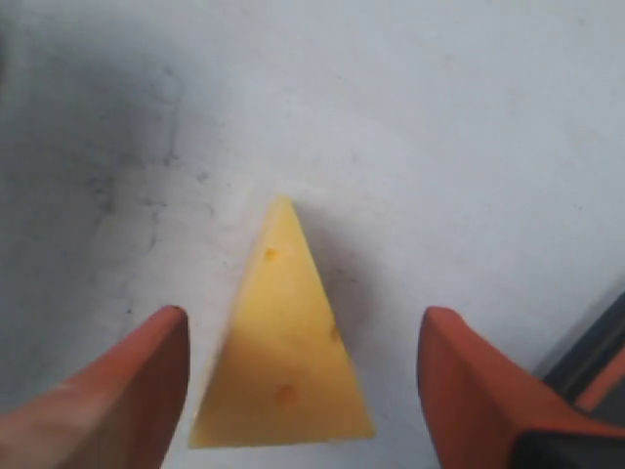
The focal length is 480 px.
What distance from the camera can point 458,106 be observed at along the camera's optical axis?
164mm

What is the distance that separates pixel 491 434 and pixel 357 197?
0.300 ft

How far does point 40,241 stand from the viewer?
0.484 ft

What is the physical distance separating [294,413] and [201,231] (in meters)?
0.062

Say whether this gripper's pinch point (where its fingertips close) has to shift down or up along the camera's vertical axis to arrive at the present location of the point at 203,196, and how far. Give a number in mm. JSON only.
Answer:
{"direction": "up", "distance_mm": 37}

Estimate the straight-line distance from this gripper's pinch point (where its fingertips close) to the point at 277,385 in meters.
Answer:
0.016

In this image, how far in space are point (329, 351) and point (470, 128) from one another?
9.0 cm

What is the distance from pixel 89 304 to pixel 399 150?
110mm

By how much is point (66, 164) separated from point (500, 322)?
15.1 cm

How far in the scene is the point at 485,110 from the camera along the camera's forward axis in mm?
165

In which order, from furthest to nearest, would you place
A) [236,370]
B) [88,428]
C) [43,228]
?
1. [43,228]
2. [236,370]
3. [88,428]

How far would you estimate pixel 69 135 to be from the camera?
0.148 metres

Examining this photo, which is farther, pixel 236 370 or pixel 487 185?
pixel 487 185

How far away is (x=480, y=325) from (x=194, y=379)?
98mm

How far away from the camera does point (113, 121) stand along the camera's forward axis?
149 millimetres

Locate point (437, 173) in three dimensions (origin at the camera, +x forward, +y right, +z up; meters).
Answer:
(0.163, 0.043, 0.014)

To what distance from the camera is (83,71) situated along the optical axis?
14.8 cm

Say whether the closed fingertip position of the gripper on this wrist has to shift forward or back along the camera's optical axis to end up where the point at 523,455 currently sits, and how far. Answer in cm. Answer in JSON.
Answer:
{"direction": "back", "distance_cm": 5.2}

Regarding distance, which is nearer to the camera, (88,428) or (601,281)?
(88,428)

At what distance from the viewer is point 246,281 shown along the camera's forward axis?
0.135 m

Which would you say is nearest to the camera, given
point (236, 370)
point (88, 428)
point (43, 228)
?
point (88, 428)

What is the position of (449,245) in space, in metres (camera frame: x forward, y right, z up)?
(0.165, 0.047, -0.011)

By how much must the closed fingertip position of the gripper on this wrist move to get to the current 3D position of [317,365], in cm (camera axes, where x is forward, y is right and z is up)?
(0.7, 0.2, -0.8)

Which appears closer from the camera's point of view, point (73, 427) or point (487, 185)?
point (73, 427)

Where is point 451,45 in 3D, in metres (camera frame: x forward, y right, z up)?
(0.163, 0.047, 0.057)

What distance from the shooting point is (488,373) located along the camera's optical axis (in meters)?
0.087

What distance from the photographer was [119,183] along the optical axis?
0.492ft
